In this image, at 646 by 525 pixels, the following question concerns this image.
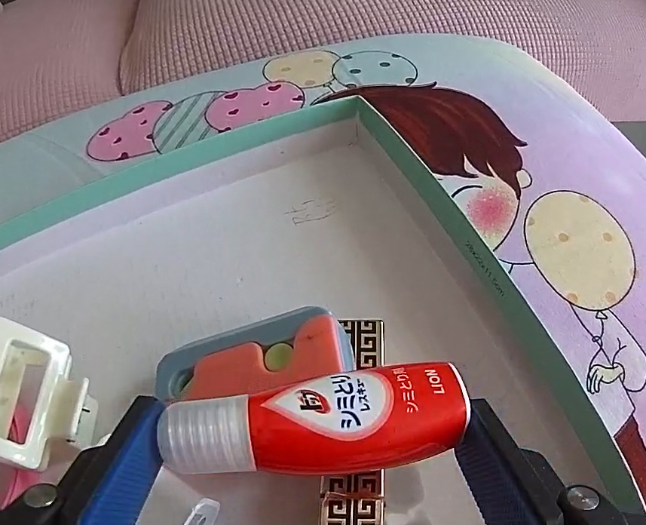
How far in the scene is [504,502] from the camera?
0.257 feet

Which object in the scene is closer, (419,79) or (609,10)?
(419,79)

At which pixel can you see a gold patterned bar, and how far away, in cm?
[353, 508], 12.9 cm

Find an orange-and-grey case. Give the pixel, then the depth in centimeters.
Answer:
(261, 357), 14.6 centimeters

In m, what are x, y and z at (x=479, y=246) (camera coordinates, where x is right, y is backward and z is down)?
(0.061, -0.172, -0.006)

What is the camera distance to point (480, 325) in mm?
180

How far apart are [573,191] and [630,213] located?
0.035m

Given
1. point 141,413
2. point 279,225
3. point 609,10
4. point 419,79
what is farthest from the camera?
point 609,10

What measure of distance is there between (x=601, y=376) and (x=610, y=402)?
12 millimetres

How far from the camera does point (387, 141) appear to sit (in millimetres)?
218

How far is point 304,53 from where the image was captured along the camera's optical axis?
32.2 cm

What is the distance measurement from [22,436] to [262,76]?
263 millimetres

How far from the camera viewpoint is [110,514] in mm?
72

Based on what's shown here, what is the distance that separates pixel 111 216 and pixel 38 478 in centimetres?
13.2

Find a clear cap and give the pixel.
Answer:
(203, 435)

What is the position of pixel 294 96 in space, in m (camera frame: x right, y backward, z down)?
(-0.018, -0.282, -0.105)

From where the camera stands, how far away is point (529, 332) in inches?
6.11

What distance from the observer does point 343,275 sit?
199 mm

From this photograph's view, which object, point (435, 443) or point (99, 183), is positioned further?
point (99, 183)

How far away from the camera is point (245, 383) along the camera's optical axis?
142 mm
